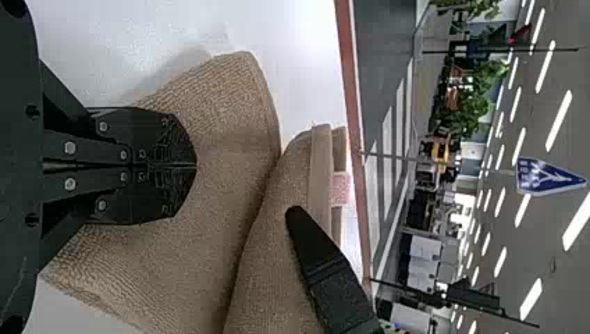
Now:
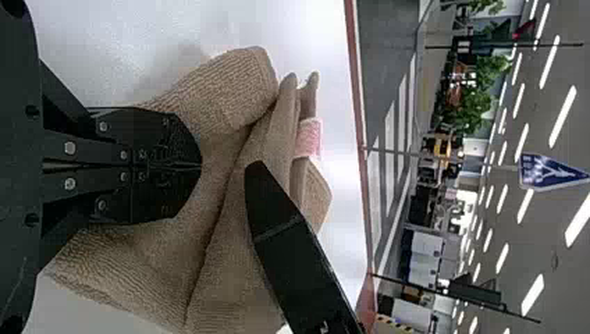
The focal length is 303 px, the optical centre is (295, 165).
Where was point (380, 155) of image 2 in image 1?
[378, 159]
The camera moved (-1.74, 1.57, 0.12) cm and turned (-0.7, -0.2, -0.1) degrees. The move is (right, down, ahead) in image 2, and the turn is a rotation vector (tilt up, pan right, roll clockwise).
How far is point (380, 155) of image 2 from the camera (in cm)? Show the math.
Match in image 1: (378, 159)
Lens distortion: small
Without the rotation = (378, 159) rotated by (0.7, 0.2, 0.1) degrees = (379, 155)
Disparity in x = 379 - 380 = -1 px, too small to triangulate
Estimated depth ≈ 394.2 cm
